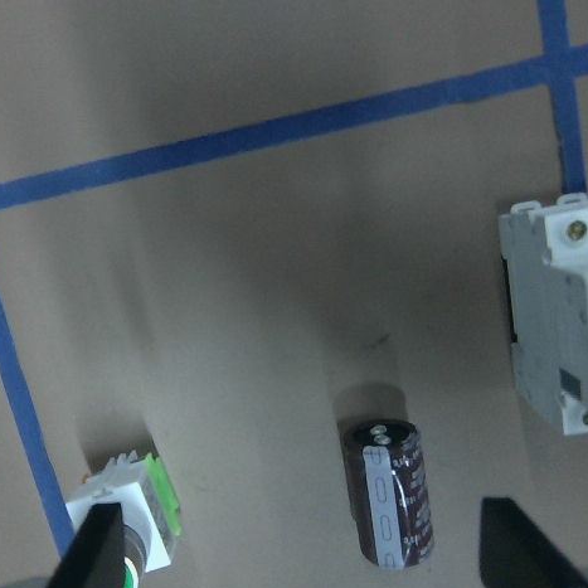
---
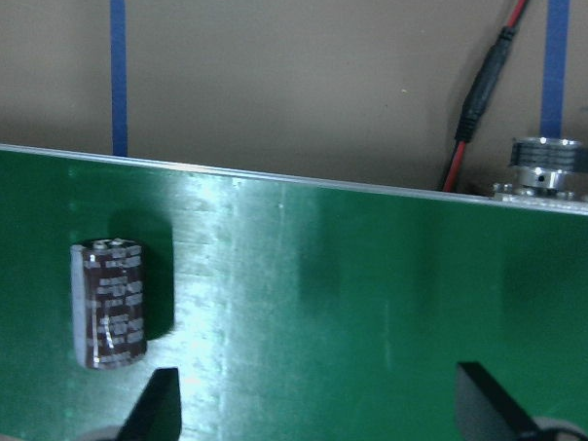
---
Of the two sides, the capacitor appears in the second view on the left.
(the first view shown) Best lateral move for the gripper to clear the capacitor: left.
